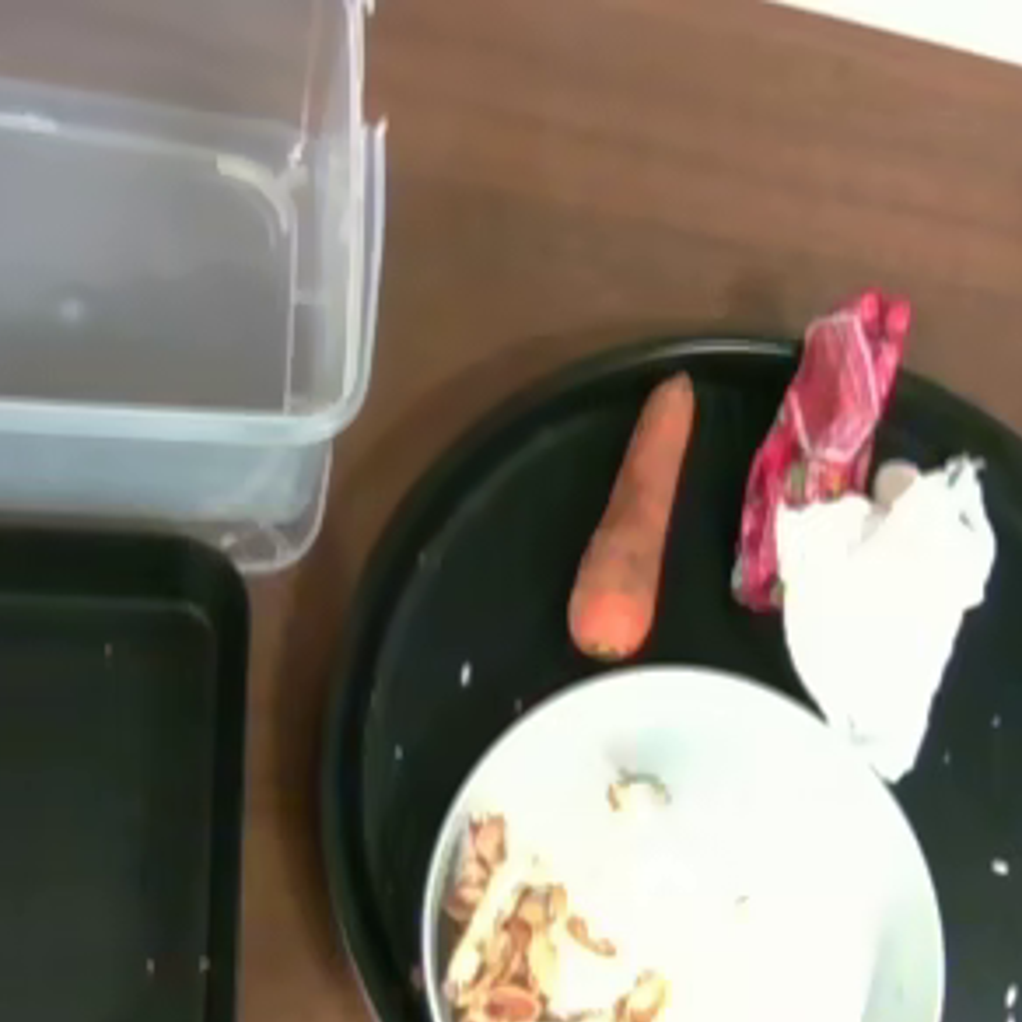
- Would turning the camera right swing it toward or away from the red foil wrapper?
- toward
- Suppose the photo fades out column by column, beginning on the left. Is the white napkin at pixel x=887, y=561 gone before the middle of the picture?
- no
